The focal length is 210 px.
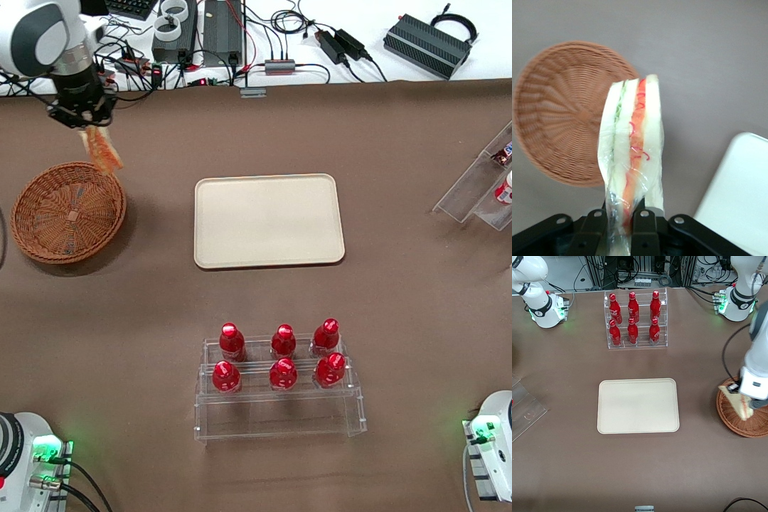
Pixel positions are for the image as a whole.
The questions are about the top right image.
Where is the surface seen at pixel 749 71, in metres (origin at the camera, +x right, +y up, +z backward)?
(0.223, 0.115, -0.416)

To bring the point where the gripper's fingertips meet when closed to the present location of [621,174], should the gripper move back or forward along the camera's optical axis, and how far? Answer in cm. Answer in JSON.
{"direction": "back", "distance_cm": 3.0}

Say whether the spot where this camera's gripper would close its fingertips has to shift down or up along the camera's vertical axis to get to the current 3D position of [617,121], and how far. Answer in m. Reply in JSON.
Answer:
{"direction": "up", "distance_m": 0.060}

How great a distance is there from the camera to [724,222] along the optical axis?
18.42 inches

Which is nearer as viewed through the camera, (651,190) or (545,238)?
(545,238)

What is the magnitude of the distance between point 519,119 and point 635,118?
0.383 meters

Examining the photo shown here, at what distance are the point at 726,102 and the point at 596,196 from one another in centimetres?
36.4

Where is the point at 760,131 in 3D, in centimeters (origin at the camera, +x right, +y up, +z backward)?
(25.4, -0.7, -43.1)

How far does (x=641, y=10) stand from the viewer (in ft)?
1.393

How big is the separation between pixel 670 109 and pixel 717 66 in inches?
5.07

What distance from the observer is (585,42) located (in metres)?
0.390

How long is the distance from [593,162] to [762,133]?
0.370m

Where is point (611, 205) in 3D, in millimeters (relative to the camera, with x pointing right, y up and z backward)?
(-18, -48, -127)

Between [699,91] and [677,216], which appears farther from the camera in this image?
[699,91]

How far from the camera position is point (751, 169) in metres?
0.444

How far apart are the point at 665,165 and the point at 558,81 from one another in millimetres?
302

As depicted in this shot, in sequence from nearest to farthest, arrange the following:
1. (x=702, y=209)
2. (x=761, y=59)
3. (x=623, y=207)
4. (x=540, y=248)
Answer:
1. (x=540, y=248)
2. (x=623, y=207)
3. (x=761, y=59)
4. (x=702, y=209)

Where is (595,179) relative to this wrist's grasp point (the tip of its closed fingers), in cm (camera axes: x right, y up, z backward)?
(-8.5, -5.4, -27.3)

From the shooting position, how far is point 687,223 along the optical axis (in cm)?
10.3

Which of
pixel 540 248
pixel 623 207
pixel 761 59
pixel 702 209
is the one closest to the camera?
pixel 540 248

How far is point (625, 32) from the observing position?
43.4 cm

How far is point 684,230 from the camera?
0.324 feet

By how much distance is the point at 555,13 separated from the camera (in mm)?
446

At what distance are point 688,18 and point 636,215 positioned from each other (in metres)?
0.417

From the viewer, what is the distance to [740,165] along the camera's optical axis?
1.462 ft

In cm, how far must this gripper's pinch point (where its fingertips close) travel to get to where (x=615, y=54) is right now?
29.7
